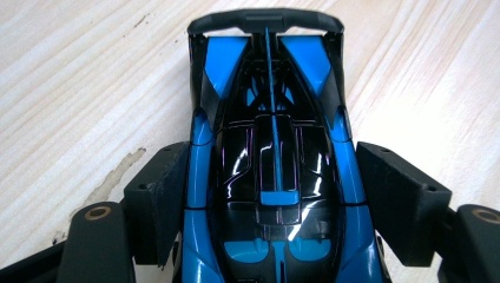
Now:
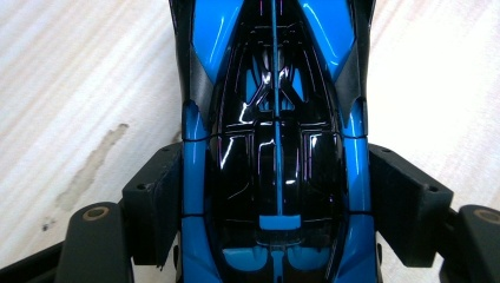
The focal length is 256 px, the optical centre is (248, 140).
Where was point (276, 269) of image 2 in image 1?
moved
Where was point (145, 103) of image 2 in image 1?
[163, 131]
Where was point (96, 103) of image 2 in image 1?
[119, 128]
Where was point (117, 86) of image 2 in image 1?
[140, 115]
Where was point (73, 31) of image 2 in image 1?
[107, 68]
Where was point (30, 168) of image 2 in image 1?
[49, 183]
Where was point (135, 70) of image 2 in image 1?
[157, 103]
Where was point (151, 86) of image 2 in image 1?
[170, 117]
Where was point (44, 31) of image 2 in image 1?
[81, 67]
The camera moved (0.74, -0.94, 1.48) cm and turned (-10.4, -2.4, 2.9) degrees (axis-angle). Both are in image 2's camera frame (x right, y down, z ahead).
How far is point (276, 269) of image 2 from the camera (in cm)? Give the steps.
Same point in image 1: it moved, so can't triangulate
Depth ≈ 7.1 cm
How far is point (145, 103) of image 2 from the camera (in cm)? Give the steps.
Same point in image 1: (163, 131)
Lens distortion: small
Without the rotation = (163, 131) rotated by (10.4, 2.4, -2.9) degrees = (172, 88)
Parallax in x = 172 - 145 = 27 px
Pixels from centre = 172 - 248 = -76 px
Depth = (focal length * move right - pixels from centre * move ahead) / parallax = (256 * 0.74 - (-76) * 1.48) / 27 = (189.44 - (-112.48)) / 27 = 301.92 / 27 = 11.2 cm
